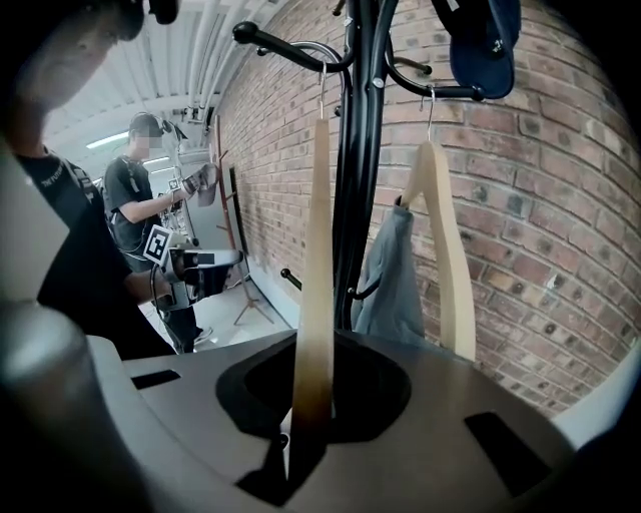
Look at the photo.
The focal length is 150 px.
Q: Would you say the point at (349, 120) or the point at (253, 136) is farther from the camera?
A: point at (253, 136)
Q: Given the point at (439, 150) and the pole near (355, 170), return the one farther from the camera.
A: pole near (355, 170)
Q: What's the distance to the point at (355, 294) from the camera position? Use inches. Digits only.
A: 8.3
Q: Which one is less deep in the scene, the point at (239, 148) or the point at (376, 199)?
A: point at (376, 199)
Q: Work out how far the point at (387, 215) is from the camera's viewpoint. Use inches. Digits only.
A: 16.9
Q: dist the pole near (355, 170) to the point at (355, 294)? Use inches. Digits only.
A: 6.4
